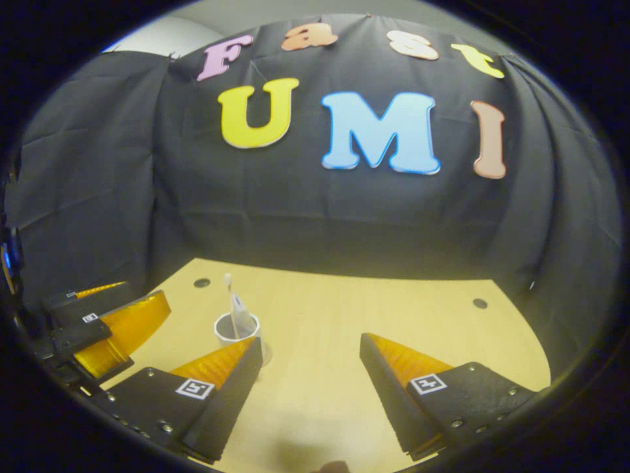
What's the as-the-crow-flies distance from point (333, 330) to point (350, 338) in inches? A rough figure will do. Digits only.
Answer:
2
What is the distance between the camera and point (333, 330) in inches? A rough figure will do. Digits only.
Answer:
17
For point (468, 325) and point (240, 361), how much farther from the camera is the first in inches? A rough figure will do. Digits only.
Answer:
11
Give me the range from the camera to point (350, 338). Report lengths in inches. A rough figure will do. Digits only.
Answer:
16
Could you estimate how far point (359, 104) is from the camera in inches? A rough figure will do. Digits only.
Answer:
21
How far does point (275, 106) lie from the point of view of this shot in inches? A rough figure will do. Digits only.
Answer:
23
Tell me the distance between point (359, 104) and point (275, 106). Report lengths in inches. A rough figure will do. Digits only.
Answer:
11
